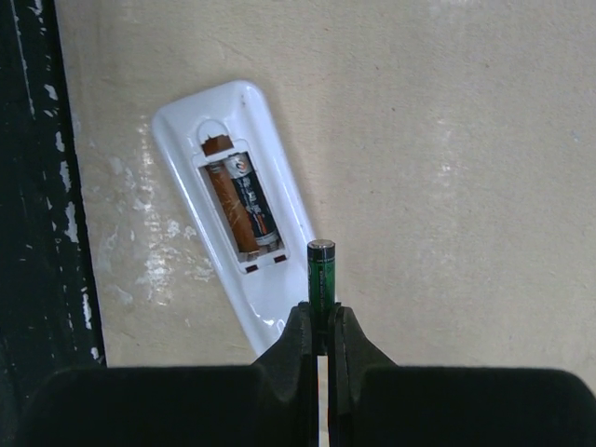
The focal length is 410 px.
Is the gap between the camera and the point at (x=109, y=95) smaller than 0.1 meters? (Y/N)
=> N
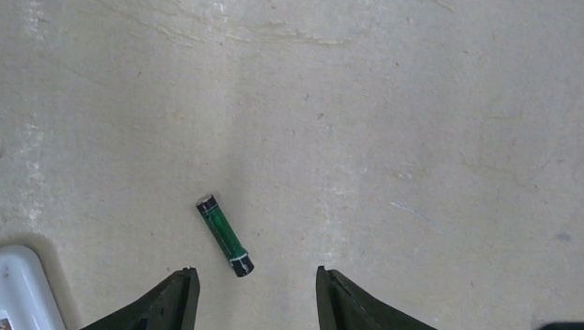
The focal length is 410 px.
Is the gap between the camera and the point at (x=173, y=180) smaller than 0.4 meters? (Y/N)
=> Y
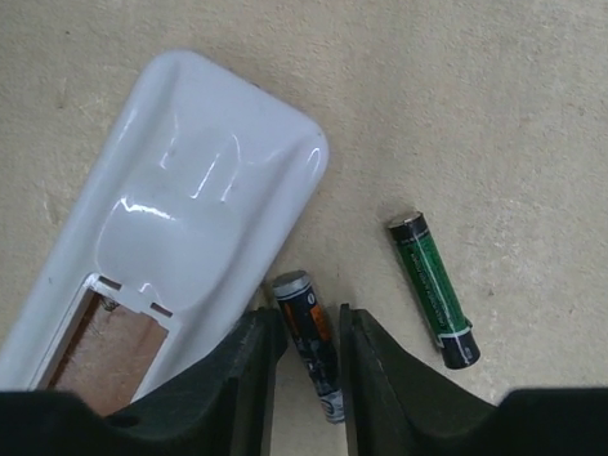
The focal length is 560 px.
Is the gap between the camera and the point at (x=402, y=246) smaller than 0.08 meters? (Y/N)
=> N
